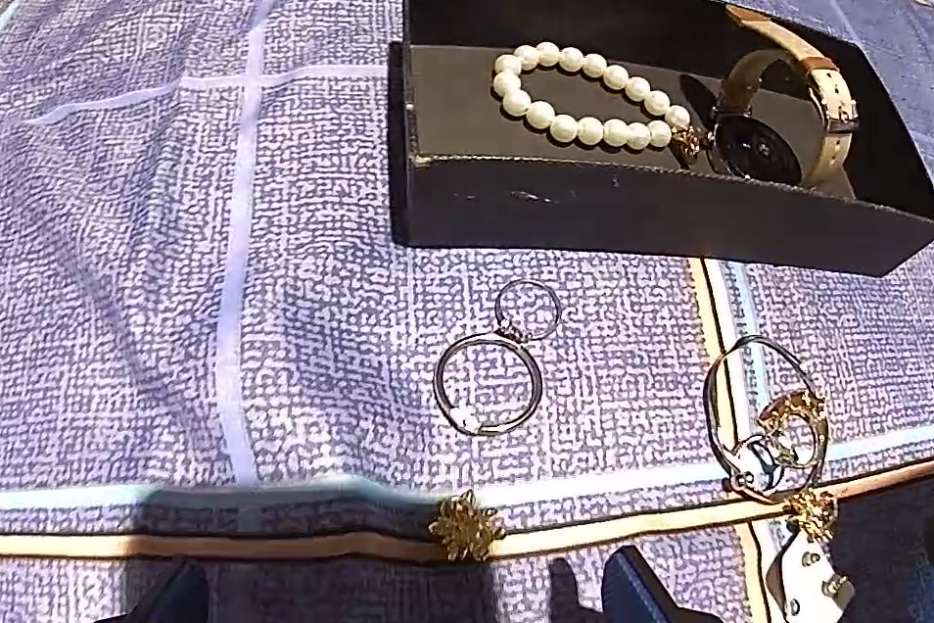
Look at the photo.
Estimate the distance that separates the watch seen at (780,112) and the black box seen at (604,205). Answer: The black box seen at (604,205) lies at a distance from the watch seen at (780,112) of about 13.8 centimetres.
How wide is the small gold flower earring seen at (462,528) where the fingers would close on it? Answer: The breadth of the small gold flower earring seen at (462,528) is about 1.9 centimetres.
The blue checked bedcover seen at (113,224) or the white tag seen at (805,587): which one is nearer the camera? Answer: Of the blue checked bedcover seen at (113,224) and the white tag seen at (805,587), nearest the camera position is the white tag.
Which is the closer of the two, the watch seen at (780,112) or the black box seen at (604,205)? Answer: Between the watch seen at (780,112) and the black box seen at (604,205), the one more in the foreground is the black box.
